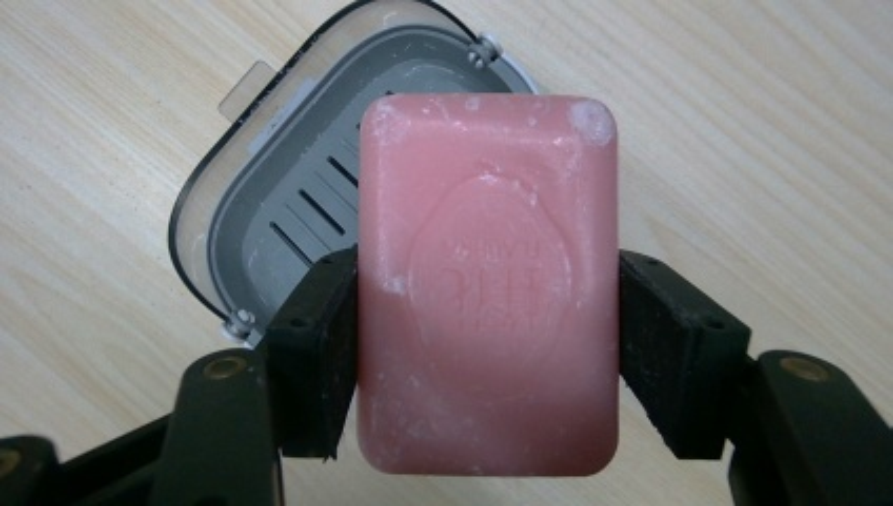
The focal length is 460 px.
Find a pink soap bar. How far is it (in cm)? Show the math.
Pixel: (487, 167)
Opposite edges: (488, 95), (488, 475)
Size in pixels = 475 - 95 = 380 px
Physical size ≈ 6.9 cm
Distance = focal length · physical size / size in pixels = 460 · 6.9 / 380 = 8.4 cm
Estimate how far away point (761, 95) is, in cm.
20.0
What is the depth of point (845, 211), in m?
0.201
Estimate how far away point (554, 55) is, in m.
0.199
